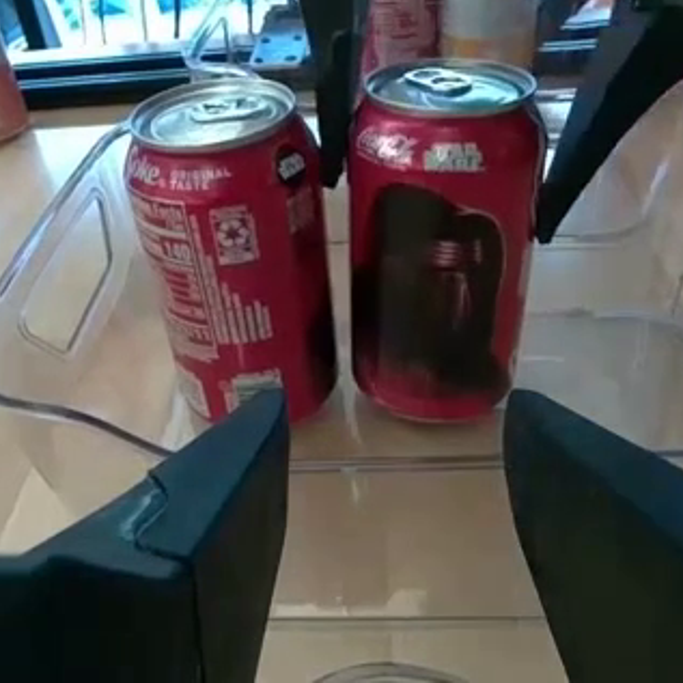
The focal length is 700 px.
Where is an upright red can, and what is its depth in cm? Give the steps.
Pixel: (447, 240)
Edges: (434, 422), (451, 60)
Size in pixels = √((451 - 434)² + (422 - 60)²) = 362 px
True size ≈ 12.2 cm
Distance from the camera = focal length · true size / size in pixels = 700 · 12.2 / 362 = 23.6 cm
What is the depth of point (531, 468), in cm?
9.1
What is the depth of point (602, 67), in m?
0.22
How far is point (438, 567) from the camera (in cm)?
22.9
